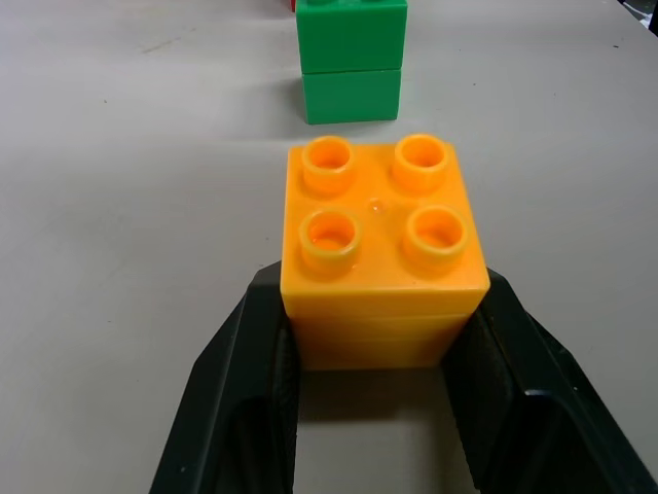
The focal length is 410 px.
Suppose both were swapped for identical balls at the same spots. Which ball would appear larger, the orange-yellow cube at column 382, row 265 or the green cube at column 345, row 35?

the orange-yellow cube

Suppose the image is rotated 180 degrees. Which of the orange-yellow cube at column 382, row 265 or the green cube at column 345, row 35 would end up nearer the top edge?

the orange-yellow cube

